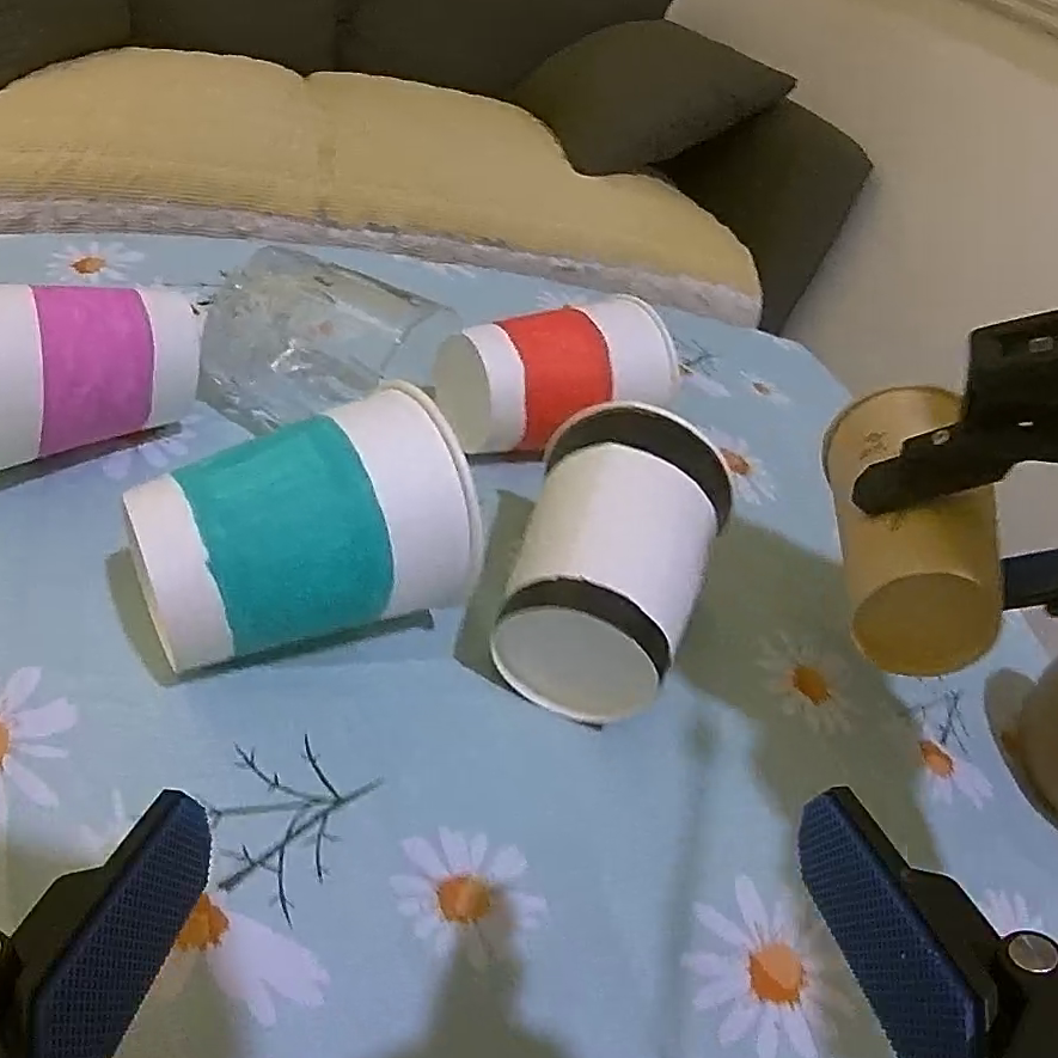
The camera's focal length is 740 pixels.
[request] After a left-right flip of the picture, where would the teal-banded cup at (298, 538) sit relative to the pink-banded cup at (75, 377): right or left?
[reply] Left.
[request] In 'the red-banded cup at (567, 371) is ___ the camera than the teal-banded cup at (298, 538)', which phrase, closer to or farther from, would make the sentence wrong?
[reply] Closer to.
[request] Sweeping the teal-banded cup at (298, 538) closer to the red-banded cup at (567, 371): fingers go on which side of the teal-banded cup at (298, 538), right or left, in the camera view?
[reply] Left.
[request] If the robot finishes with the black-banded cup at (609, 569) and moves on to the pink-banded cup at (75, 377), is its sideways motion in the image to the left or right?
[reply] Left.
